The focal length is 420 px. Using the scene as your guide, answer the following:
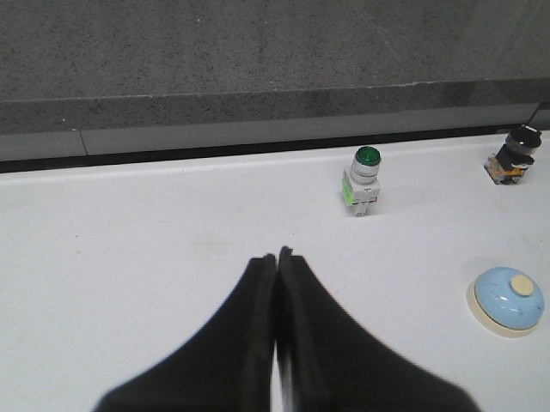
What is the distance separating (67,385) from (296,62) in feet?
1.278

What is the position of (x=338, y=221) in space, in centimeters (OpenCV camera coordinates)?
(6.9, 3.8, 46.3)

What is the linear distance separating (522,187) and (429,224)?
0.146 metres

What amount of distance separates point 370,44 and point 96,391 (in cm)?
47.6

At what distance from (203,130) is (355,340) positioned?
43.7cm

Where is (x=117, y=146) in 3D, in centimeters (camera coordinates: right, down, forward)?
(-18.1, -4.6, 48.3)

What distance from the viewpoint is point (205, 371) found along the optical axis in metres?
0.065

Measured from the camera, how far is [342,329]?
3.13 inches

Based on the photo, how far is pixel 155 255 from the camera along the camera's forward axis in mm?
413

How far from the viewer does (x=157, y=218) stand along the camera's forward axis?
0.443 m

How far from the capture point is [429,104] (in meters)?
0.510

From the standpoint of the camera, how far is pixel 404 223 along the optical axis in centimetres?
46.8

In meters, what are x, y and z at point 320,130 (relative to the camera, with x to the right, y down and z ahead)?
(0.056, -0.071, 0.531)

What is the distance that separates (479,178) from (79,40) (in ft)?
1.647

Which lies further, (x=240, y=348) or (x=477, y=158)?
(x=477, y=158)

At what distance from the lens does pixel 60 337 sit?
13.86 inches

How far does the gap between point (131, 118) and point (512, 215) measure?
1.434 ft

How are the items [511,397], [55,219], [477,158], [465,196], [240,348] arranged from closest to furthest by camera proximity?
[240,348] < [511,397] < [55,219] < [465,196] < [477,158]

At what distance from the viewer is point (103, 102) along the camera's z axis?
0.420m

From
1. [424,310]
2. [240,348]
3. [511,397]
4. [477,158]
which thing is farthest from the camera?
[477,158]

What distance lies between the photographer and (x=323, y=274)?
0.416m

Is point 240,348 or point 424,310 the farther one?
point 424,310

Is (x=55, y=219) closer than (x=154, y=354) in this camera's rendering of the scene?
No
